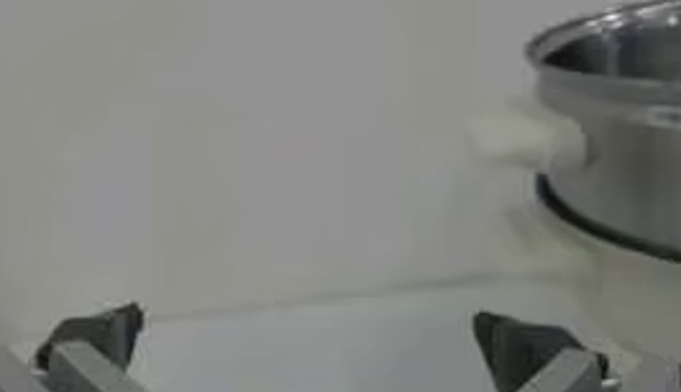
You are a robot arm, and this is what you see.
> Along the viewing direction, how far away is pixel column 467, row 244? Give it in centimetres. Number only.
69.9
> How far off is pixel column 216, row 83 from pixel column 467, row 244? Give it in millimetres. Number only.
241
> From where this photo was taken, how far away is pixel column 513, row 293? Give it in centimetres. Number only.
67.8
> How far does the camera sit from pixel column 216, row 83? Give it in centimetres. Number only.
66.2
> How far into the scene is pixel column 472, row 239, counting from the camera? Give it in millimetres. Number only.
697
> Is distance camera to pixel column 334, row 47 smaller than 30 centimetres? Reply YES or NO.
NO.
